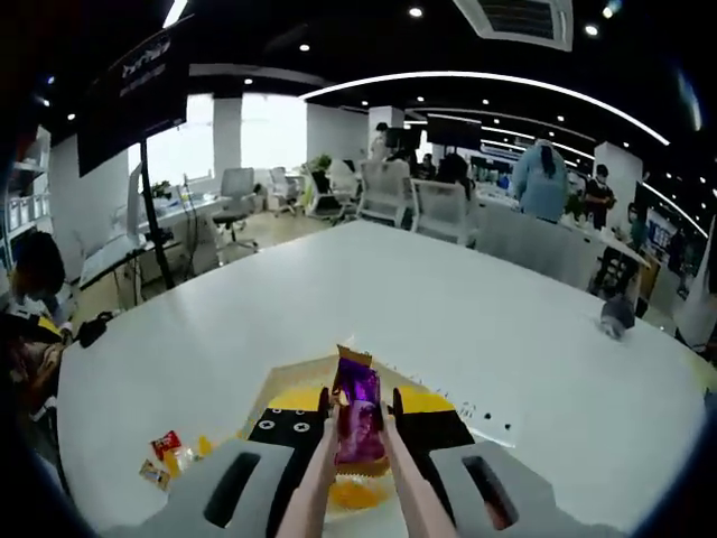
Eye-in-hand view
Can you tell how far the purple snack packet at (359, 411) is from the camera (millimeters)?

107 mm

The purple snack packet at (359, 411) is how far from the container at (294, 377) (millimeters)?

197 mm

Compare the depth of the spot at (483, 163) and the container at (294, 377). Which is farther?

The spot at (483, 163)

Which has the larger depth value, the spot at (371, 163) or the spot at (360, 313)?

The spot at (371, 163)

